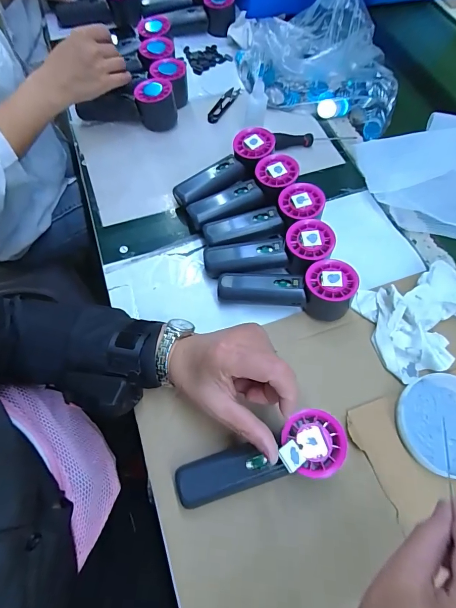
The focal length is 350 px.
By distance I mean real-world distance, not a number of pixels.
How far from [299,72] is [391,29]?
0.414 m

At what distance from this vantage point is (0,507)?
21.0cm

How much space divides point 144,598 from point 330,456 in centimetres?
32.7

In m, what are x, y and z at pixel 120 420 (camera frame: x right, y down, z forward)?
(-0.166, 0.180, 0.534)

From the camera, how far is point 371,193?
1.594 feet

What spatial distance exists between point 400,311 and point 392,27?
77.5 cm

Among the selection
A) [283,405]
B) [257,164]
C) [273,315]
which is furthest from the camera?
[257,164]

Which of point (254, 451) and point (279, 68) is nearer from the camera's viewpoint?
point (254, 451)

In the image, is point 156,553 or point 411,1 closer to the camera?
point 156,553

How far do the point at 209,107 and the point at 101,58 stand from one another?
0.190 metres

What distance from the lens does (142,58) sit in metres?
0.569

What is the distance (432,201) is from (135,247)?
0.416 m

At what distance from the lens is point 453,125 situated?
53.1 centimetres

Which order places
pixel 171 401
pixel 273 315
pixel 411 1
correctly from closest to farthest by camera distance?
pixel 171 401
pixel 273 315
pixel 411 1

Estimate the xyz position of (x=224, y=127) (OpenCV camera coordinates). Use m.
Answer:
(-0.005, -0.284, 0.555)

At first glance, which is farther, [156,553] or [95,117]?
[95,117]

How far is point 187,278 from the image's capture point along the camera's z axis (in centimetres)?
43.8

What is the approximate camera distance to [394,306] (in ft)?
1.294

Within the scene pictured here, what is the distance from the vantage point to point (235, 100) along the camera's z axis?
0.589 metres

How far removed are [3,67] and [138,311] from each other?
15.37 inches

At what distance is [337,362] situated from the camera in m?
0.526

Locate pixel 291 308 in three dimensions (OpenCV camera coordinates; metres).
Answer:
(0.077, 0.005, 0.421)

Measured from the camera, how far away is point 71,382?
33.4 cm
